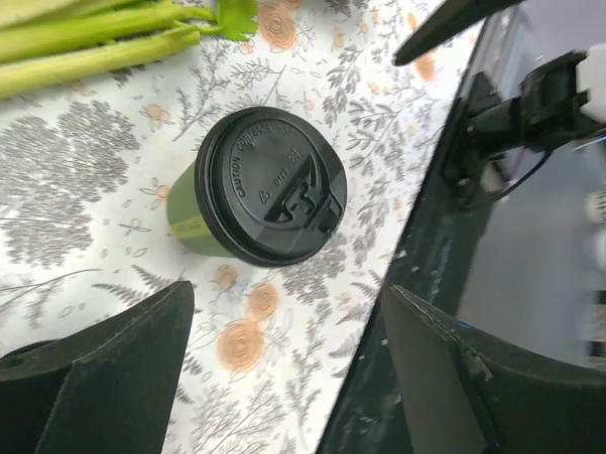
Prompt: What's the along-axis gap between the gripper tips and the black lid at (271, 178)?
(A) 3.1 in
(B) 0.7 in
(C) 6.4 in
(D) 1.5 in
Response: (A)

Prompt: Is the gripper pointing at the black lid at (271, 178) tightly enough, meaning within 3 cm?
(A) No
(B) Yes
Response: (B)

